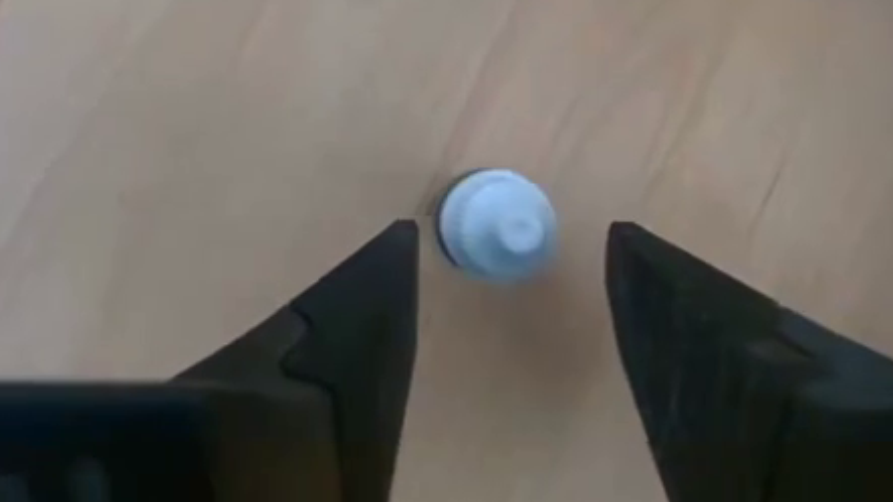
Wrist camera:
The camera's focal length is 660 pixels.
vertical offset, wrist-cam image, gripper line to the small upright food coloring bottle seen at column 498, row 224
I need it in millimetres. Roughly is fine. up by 6
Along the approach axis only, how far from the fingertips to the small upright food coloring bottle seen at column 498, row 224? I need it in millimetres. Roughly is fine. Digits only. 7
